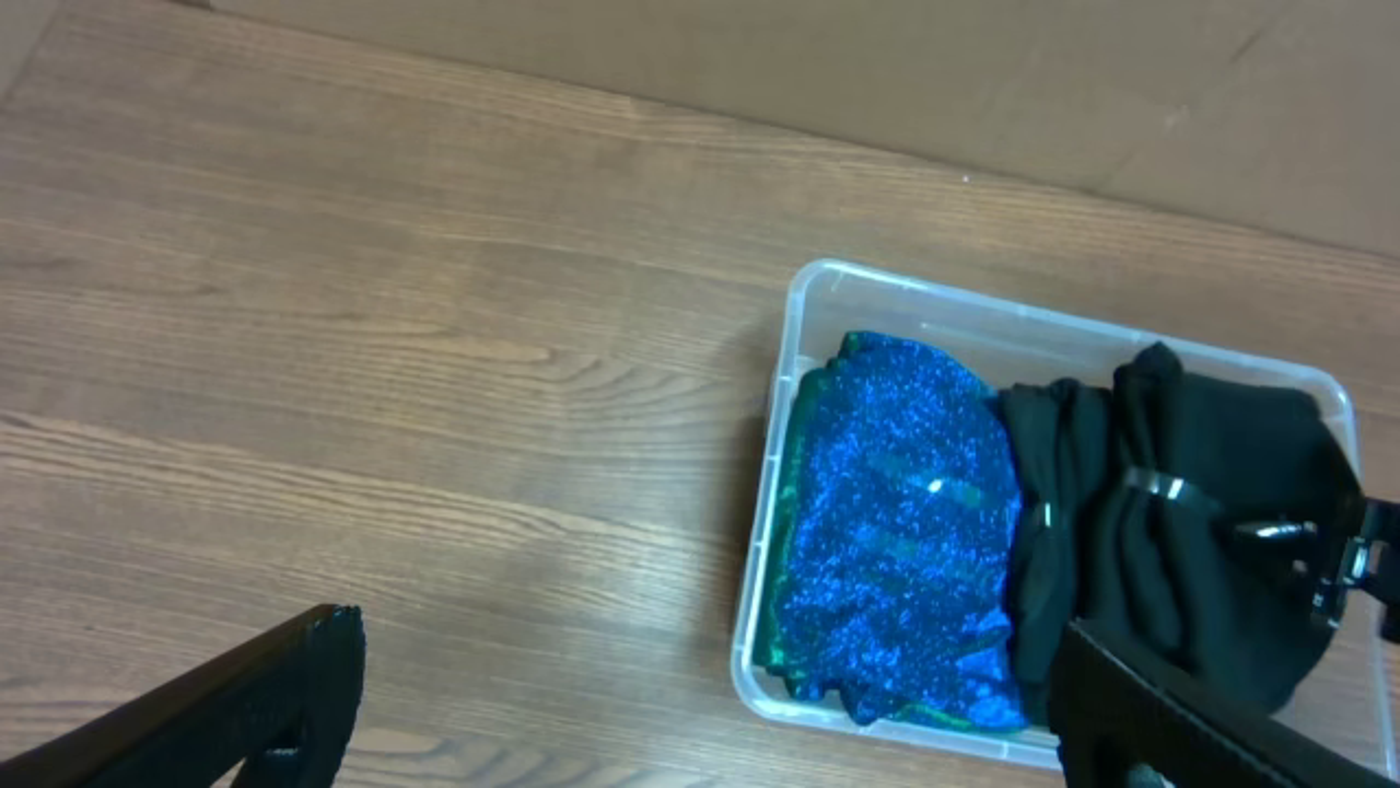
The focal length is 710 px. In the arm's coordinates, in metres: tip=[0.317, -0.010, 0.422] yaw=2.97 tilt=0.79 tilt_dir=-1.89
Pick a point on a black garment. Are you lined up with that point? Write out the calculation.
Black garment: at (1140, 561)
Where the gripper would land, going straight down: (612, 635)
Error right in the picture ≈ 0.303 m
Error up in the picture ≈ 0.044 m
Picture right, in the arm's axes = (cos(yaw), sin(yaw)) = (cos(2.97), sin(2.97)) = (-0.985, 0.171)
Picture up, in the arm's axes = (-sin(yaw), cos(yaw)) = (-0.171, -0.985)
Move = error right × picture right + error up × picture up = 0.303 × (-0.985, 0.171) + 0.044 × (-0.171, -0.985) = (-0.306, 0.008) m
Target = tip + move = (0.317, -0.010) + (-0.306, 0.008) = (0.011, -0.002) m
Length of the move = √((-0.306)² + 0.008²) = 0.306 m
Lined up (within 0.02 m)? 0.306 ≥ 0.02, so no
